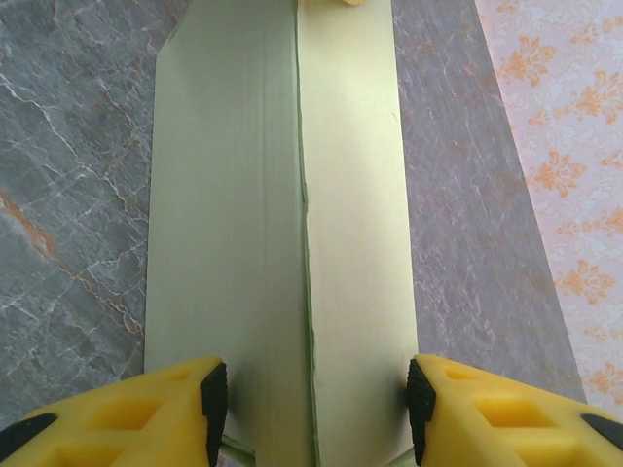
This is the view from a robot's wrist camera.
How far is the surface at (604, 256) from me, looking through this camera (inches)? Around 18 in.
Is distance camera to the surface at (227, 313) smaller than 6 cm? No
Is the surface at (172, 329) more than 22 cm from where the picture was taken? No
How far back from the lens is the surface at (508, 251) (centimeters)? I'd say 41 cm.
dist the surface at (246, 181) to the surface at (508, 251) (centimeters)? approx 39 cm
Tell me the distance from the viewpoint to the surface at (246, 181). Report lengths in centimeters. About 10 cm.
